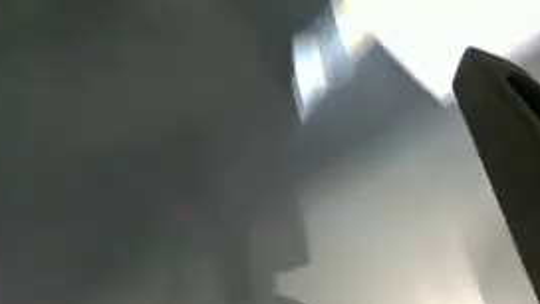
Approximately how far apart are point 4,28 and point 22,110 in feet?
0.124

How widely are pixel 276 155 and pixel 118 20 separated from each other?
0.086 meters

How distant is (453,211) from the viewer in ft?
0.810

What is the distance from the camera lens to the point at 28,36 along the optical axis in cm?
25.9

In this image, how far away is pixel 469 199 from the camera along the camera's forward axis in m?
0.248

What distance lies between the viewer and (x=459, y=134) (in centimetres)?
25.2

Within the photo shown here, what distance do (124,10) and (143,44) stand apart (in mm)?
18

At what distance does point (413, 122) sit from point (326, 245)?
0.184 ft

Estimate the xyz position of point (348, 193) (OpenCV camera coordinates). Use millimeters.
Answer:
(27, 15, 248)

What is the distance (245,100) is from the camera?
0.255m

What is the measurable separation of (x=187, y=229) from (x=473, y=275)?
0.332 feet

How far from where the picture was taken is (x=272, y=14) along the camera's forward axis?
10.28 inches

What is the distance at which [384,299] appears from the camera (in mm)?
241

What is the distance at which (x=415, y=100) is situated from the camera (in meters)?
0.254

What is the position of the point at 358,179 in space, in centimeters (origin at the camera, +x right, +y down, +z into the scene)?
(3.1, 1.0, 24.9)

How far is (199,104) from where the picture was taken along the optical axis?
254mm

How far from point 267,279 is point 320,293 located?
1.9 cm

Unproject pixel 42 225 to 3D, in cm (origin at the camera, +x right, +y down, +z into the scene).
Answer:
(-8.9, 2.9, 24.4)
